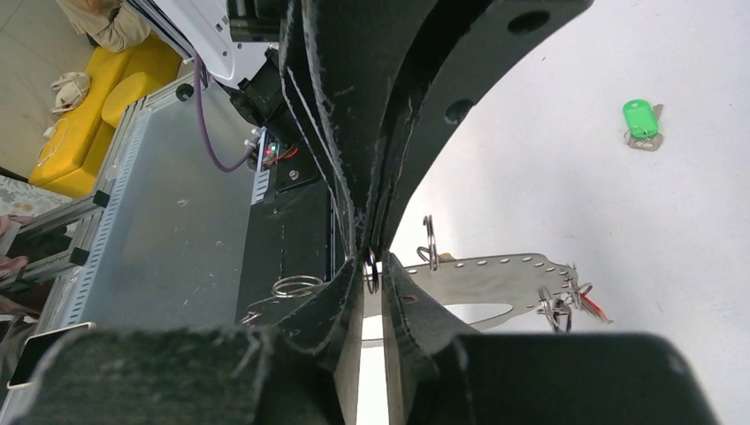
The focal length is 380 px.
How far is the fingertip position from the green key?
[A] 1.4 in [B] 13.5 in [C] 3.0 in [D] 6.4 in
Answer: [B] 13.5 in
